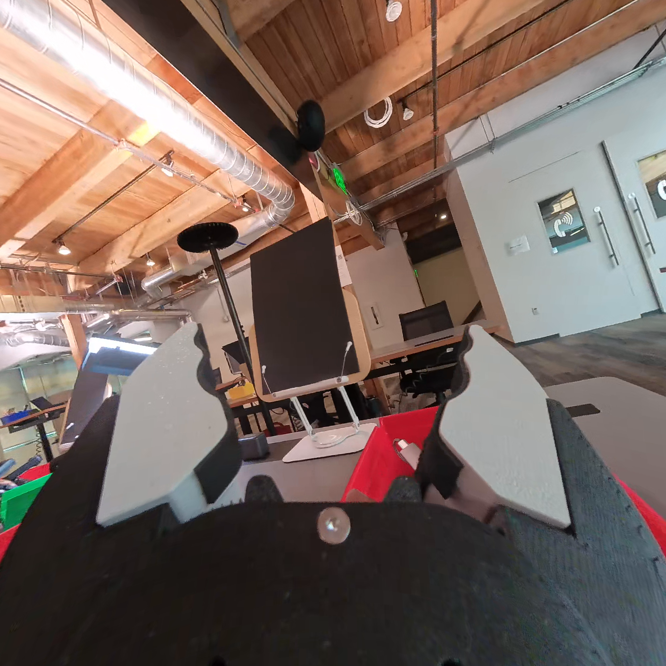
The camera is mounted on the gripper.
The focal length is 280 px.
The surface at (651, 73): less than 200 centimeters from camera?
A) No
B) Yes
A) No
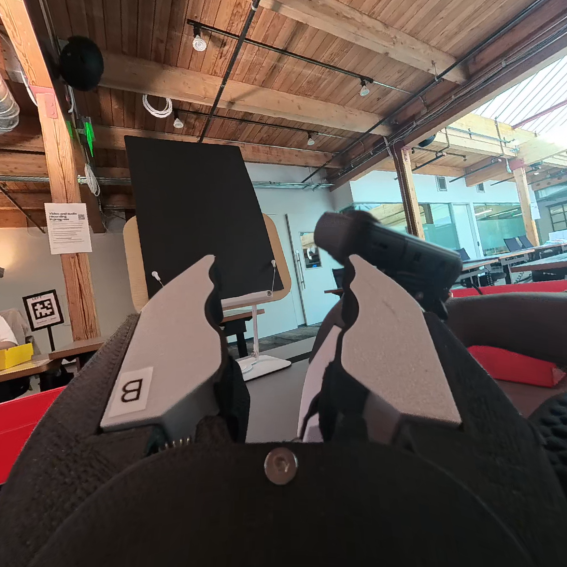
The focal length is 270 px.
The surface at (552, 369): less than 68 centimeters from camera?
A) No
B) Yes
B) Yes
